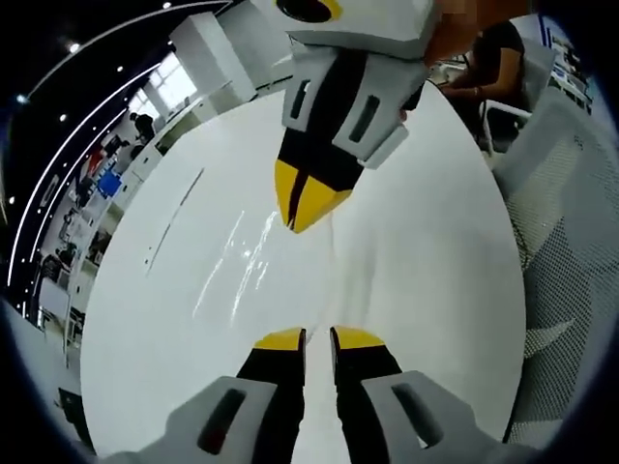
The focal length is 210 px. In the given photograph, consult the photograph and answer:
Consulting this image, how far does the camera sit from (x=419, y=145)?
0.840 feet

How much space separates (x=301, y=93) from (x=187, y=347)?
0.981 feet

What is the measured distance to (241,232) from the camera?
0.27 meters

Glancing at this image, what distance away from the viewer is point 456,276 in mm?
153

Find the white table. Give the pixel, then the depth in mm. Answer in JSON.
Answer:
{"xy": [435, 271], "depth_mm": 164}

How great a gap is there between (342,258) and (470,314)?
139 mm

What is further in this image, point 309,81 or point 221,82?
point 221,82

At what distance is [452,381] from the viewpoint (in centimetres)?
10.6

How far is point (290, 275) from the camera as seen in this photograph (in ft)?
0.69

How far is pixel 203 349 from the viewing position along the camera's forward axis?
19.1 cm

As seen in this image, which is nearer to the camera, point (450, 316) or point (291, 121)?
point (291, 121)

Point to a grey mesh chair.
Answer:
[571,251]

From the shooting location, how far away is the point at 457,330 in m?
0.13

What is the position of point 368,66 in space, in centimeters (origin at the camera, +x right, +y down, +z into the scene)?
(2.6, -8.2, 7.4)

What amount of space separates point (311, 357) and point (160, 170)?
941mm

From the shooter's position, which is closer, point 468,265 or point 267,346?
point 267,346

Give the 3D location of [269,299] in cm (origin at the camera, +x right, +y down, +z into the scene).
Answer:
(-4.8, 7.0, 20.4)

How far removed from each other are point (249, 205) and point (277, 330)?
7.48 inches

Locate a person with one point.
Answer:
(484,58)

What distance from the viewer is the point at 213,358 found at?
18.2 centimetres
